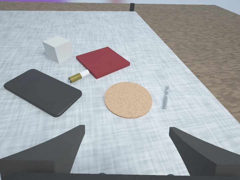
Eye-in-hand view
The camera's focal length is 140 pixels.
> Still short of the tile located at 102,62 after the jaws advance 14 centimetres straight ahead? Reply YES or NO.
YES.
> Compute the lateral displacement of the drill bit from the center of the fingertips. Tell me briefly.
Roughly 9.2 centimetres to the right for the drill bit.
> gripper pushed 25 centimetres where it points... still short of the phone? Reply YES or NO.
NO.
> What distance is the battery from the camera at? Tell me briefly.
It's 33.1 centimetres away.
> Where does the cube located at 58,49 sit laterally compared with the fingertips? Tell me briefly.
Around 16.3 centimetres to the left.
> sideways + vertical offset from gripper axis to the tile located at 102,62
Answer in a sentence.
The move is 5.3 centimetres to the left and 6.6 centimetres up.
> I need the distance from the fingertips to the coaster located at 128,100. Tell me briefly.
approx 15.4 centimetres
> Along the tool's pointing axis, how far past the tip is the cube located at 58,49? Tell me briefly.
Around 23.9 centimetres forward.
